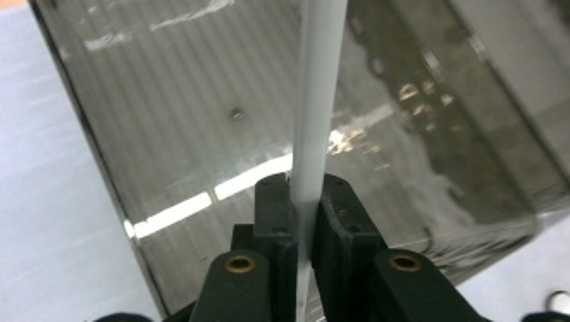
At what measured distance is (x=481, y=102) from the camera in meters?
0.197

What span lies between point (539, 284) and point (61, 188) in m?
0.294

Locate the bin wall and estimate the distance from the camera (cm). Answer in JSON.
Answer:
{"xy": [205, 126], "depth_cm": 22.7}

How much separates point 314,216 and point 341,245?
0.057ft

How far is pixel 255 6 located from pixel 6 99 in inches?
6.60

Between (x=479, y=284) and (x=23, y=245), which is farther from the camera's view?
(x=479, y=284)

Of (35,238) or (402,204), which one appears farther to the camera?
(402,204)

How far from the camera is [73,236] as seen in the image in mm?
194

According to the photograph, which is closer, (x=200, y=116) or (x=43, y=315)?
(x=43, y=315)

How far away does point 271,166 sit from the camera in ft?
0.743

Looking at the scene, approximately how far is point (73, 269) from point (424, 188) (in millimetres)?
200

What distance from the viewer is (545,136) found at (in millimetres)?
276

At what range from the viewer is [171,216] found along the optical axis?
0.206 metres

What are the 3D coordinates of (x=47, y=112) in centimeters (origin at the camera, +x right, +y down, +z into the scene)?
(-14.0, -2.8, 21.3)

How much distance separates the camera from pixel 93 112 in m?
0.218

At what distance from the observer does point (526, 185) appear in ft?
0.627

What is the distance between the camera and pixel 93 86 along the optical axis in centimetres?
22.3

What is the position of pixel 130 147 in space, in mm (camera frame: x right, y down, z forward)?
(-91, -8, 215)
